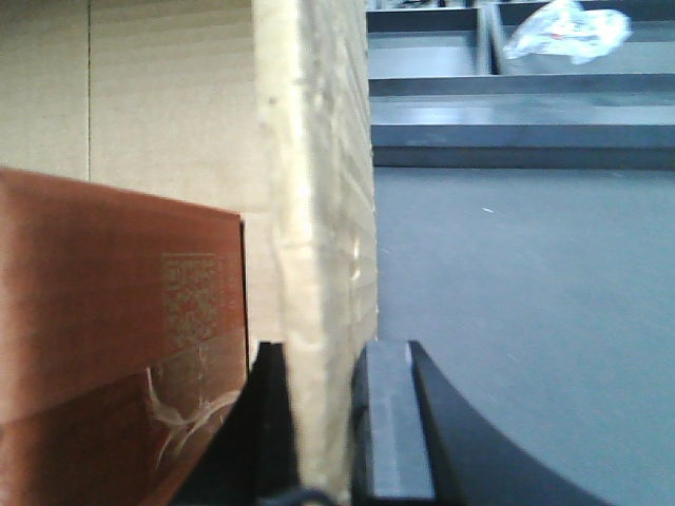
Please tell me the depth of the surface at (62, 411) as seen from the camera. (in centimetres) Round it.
The camera is 15 centimetres from the surface at (62, 411).

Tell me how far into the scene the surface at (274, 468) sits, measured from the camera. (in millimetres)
Around 76 millimetres.

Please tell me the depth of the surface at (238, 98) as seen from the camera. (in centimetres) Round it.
Depth: 28 centimetres.

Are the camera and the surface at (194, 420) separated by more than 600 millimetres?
no

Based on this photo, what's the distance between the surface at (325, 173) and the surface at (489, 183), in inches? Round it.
Around 27 inches.

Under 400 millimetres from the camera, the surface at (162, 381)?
yes

